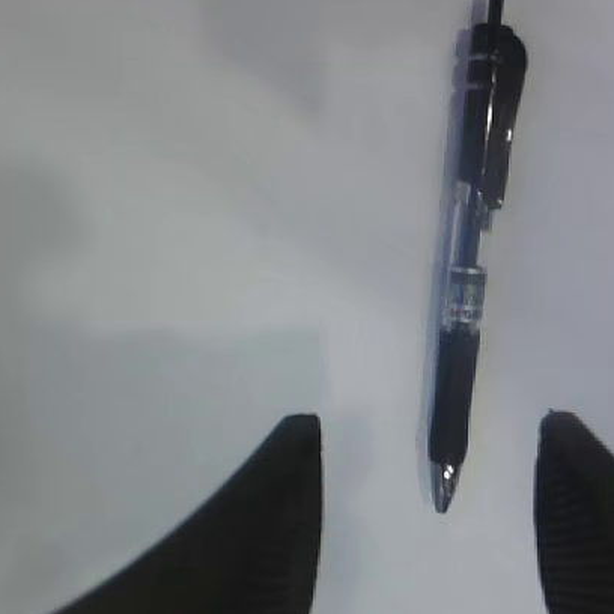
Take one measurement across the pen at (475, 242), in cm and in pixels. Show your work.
Real span ≈ 13.9 cm
Opposite edges: (444, 511), (501, 22)
Span in pixels = √((501 − 444)² + (511 − 22)²) = 492 px
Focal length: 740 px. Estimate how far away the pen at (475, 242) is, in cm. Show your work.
Depth = focal length × real span ÷ span in pixels = 740 × 13.9 ÷ 492 = 20.9 cm
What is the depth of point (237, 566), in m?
0.08
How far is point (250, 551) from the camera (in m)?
0.08
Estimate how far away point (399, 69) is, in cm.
20.8
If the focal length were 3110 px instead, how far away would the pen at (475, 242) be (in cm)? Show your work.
Depth = focal length × real span ÷ span in pixels = 3110 × 13.9 ÷ 492 = 87.9 cm
